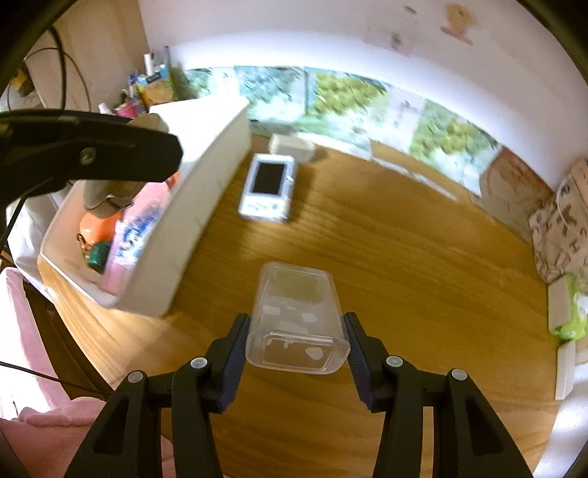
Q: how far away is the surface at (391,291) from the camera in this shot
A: I'd say 23.3 cm.
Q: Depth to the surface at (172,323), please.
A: The surface at (172,323) sits about 21.6 cm away.
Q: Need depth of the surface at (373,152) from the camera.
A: Around 32.6 cm.
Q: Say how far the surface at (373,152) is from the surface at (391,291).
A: It comes to 23.0 cm.
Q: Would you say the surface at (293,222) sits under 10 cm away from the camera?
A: No.
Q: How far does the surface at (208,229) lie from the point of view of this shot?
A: I'd estimate 26.4 cm.
